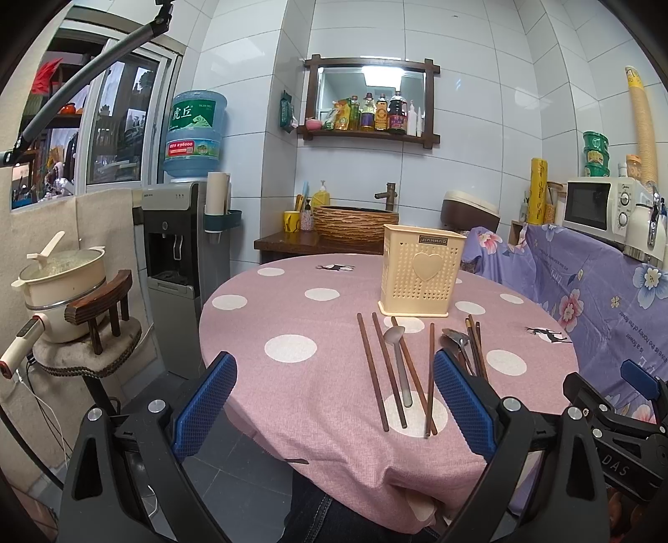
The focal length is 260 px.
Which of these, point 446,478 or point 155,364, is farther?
point 155,364

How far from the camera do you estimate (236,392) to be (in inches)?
9.57

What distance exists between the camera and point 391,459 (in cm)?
17.0

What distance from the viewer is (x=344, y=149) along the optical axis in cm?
127.6

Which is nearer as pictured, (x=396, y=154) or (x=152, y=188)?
(x=152, y=188)

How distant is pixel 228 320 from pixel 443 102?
1.473 m

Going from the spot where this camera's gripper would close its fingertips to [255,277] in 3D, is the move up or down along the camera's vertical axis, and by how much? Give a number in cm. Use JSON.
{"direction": "up", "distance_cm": 4.3}

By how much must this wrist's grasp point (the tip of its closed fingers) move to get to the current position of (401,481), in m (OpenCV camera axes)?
(0.055, 0.130, 0.026)

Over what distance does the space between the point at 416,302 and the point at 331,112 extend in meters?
1.181

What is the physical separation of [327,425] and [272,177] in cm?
112.3

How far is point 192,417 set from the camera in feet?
0.213

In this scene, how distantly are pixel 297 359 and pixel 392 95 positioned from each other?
1435 mm

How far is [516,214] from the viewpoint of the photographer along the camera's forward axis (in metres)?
1.176

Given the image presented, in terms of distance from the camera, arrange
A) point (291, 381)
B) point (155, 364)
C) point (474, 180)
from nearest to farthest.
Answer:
point (291, 381)
point (155, 364)
point (474, 180)

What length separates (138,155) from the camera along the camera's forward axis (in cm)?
79.9

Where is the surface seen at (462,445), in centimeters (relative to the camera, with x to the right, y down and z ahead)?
(12.0, 15.5, 18.1)

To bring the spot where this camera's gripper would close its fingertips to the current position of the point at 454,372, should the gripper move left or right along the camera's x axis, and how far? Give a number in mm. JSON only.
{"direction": "right", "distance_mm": 48}

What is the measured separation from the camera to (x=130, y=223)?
81.7 cm

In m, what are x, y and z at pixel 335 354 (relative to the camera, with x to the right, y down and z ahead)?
(0.001, 0.097, 0.329)

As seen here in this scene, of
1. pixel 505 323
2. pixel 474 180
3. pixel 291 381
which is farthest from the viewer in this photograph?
pixel 474 180

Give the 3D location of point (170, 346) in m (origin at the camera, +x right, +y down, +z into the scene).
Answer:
(-0.806, 0.320, 1.038)

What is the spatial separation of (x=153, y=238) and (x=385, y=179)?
1182 mm

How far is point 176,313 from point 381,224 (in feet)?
3.122

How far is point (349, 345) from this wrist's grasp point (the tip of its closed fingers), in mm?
229

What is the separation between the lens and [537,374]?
0.266 meters

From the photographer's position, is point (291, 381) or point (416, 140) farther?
point (416, 140)

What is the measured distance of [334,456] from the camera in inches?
7.04
